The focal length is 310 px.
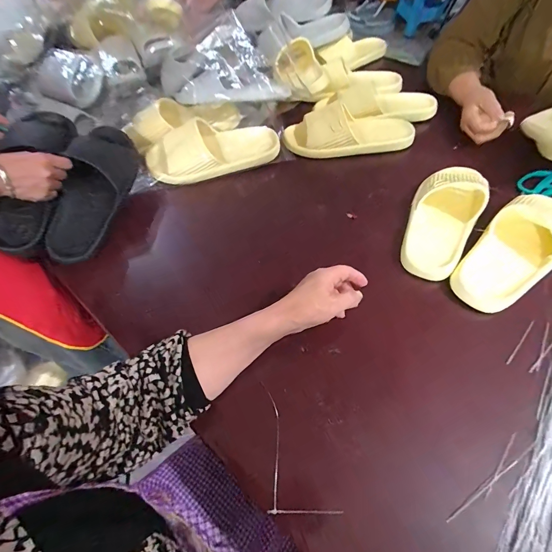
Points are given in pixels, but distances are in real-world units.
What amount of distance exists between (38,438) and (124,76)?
68.6 cm

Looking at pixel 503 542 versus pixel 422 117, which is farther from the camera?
pixel 422 117

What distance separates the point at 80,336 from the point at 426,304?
0.693 meters

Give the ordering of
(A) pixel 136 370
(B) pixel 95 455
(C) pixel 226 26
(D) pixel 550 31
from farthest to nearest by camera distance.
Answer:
(D) pixel 550 31, (C) pixel 226 26, (A) pixel 136 370, (B) pixel 95 455

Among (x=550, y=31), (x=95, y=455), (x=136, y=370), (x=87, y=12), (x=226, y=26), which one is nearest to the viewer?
(x=95, y=455)

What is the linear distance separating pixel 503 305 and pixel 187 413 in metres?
0.436

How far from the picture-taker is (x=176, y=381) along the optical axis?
336 mm

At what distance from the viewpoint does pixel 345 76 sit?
2.567ft

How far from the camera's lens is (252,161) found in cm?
62.5

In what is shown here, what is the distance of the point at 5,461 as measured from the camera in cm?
22.0

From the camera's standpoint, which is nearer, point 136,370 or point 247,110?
point 136,370

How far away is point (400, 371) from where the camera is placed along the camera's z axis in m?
0.410

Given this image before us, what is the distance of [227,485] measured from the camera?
532 mm

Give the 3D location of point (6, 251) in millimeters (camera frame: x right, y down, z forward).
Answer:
(-437, -40, 510)

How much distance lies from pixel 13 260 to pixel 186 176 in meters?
0.325

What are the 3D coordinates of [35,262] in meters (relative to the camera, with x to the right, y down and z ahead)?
(-0.417, -0.023, 0.544)

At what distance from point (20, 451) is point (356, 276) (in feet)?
1.224

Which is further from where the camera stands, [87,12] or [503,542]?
[87,12]

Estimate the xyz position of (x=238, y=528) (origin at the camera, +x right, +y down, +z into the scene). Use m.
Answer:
(-0.060, 0.403, 0.501)

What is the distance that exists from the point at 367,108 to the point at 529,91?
0.447m

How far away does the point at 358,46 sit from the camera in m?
0.877

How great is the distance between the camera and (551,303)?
43.2 cm

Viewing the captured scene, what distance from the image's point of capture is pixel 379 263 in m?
0.486
